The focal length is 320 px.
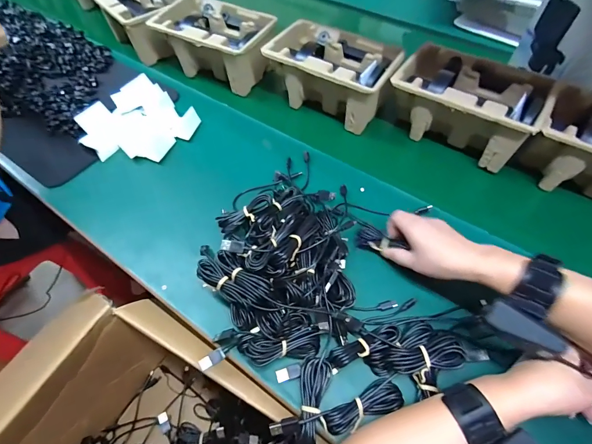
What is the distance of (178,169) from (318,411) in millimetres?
430

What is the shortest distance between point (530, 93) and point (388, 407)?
49.6 cm

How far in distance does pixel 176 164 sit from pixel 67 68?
392mm

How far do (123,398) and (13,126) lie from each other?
54.8cm

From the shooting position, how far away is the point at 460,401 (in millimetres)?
316

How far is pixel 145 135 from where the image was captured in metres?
0.580

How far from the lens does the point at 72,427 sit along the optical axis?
0.542m

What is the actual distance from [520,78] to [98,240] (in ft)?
2.330

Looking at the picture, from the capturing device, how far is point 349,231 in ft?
1.544

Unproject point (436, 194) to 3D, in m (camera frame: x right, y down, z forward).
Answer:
(0.273, -0.054, 0.633)

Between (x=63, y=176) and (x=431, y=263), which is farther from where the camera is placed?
(x=63, y=176)

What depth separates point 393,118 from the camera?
0.638m

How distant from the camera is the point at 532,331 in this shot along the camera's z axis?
321 millimetres

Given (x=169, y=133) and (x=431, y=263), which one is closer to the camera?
(x=431, y=263)

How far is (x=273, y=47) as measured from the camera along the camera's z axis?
0.581m

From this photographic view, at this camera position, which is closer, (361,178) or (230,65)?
(361,178)

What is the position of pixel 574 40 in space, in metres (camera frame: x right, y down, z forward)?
(0.454, -0.297, 0.525)

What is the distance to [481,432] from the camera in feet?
0.988

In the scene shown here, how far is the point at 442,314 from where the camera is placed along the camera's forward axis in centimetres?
42.2

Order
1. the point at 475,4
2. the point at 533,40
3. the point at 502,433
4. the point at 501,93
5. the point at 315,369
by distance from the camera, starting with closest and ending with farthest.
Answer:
the point at 502,433
the point at 315,369
the point at 501,93
the point at 533,40
the point at 475,4

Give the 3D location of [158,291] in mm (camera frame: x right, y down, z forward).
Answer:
(-185, 93, 440)

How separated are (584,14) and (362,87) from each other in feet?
1.172

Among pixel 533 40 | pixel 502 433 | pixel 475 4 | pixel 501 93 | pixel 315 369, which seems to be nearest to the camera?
pixel 502 433
